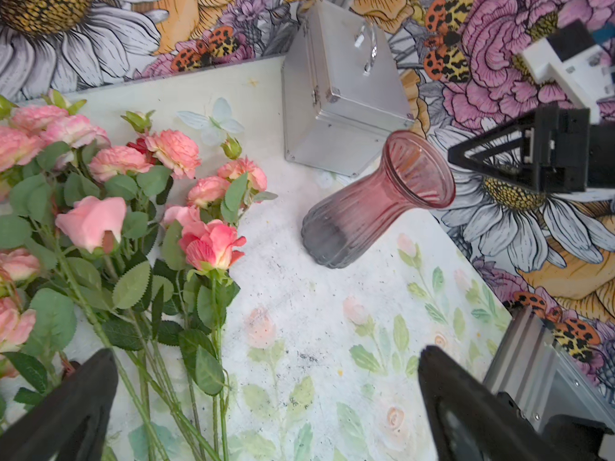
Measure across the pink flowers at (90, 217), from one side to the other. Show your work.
True size ≈ 5.1 cm
Opposite edges: (87, 250), (92, 196)
Size in pixels = √((92 − 87)² + (250 − 196)²) = 54 px
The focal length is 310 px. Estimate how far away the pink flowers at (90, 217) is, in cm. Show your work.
Distance = focal length × true size / size in pixels = 310 × 5.1 / 54 = 29.3 cm
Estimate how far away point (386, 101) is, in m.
0.493
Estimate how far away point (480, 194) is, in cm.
63.9
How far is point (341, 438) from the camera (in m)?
0.389
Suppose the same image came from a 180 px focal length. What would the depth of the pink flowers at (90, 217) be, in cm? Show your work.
Distance = focal length × true size / size in pixels = 180 × 5.1 / 54 = 17.0 cm
